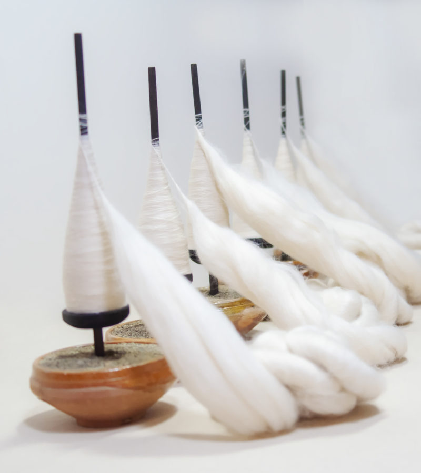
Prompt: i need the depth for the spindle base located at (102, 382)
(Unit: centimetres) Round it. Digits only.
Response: 74

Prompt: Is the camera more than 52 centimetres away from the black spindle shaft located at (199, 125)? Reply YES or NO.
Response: YES.

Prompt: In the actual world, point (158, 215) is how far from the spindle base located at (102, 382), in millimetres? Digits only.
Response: 236

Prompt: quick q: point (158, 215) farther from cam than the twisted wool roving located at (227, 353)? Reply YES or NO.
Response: YES.

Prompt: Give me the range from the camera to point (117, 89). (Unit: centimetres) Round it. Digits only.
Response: 134

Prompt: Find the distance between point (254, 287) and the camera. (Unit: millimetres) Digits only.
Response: 871

